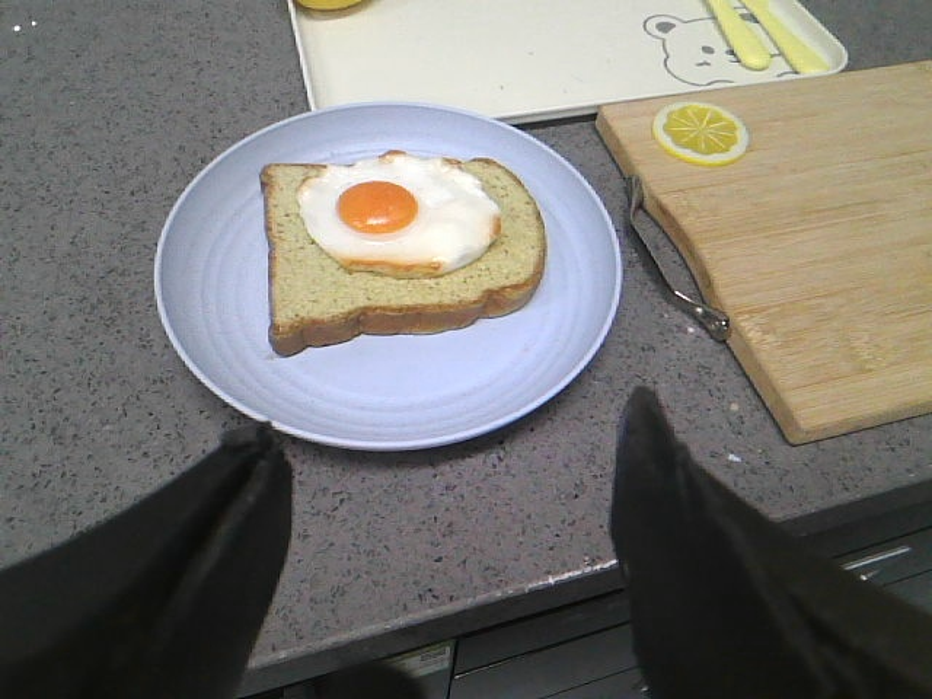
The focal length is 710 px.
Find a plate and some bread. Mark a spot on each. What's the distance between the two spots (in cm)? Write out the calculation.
Plate: pixel (402, 392), depth: about 33.3 cm
Bread: pixel (322, 305), depth: about 33.7 cm
Difference in the image plane: about 5.6 cm
Depth difference = 33.7 - 33.3 = 0.4 cm
Total distance = sqrt(difference in the image plane^2 + depth difference^2) = sqrt(5.6^2 + 0.4^2) = 5.6 cm
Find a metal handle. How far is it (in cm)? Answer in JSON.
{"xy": [709, 316], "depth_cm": 35.8}
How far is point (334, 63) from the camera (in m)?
0.49
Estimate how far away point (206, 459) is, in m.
0.09
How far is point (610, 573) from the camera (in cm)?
29.6
